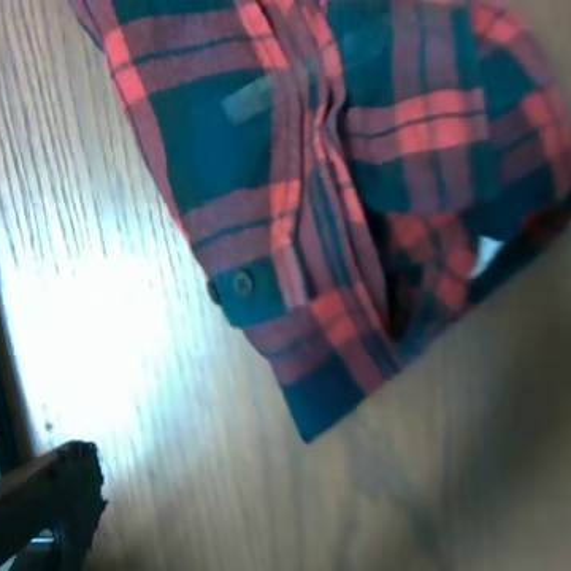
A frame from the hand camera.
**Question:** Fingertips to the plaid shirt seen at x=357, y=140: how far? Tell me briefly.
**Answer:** Distance is 15.6 cm.

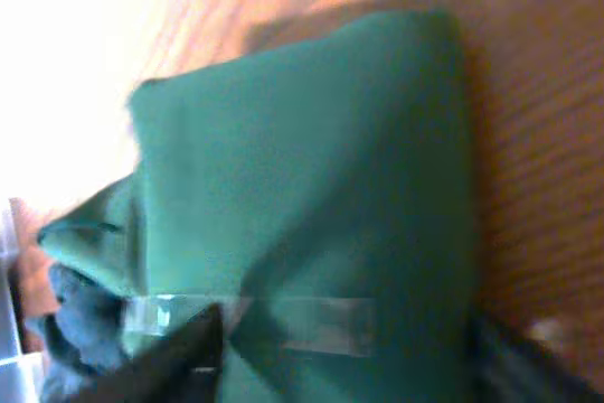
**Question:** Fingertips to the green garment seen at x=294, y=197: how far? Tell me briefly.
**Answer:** Distance is 3.8 cm.

